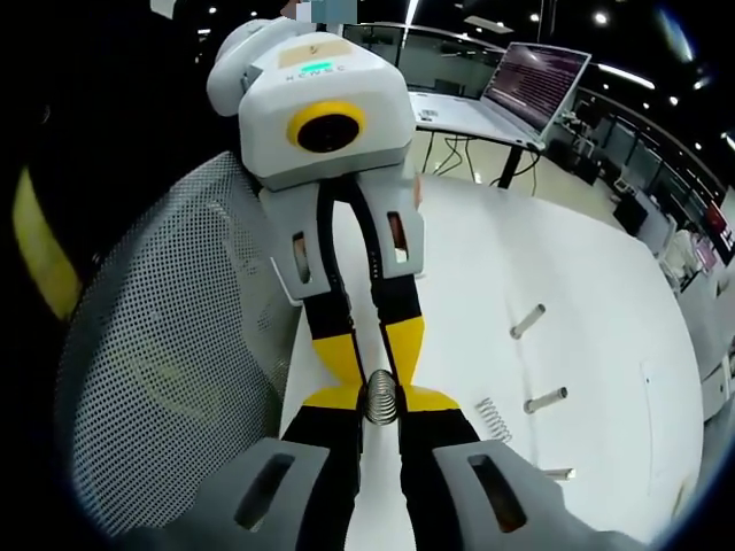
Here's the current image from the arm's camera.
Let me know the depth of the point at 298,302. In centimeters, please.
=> 12 cm.
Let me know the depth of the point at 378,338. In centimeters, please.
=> 25 cm.
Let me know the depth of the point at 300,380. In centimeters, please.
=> 21 cm.
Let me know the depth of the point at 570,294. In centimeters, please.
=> 30 cm.
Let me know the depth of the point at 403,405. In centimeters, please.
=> 9 cm.
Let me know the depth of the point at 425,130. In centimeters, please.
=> 34 cm.
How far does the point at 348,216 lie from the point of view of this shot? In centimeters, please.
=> 37 cm.
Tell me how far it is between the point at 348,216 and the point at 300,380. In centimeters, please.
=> 25 cm.
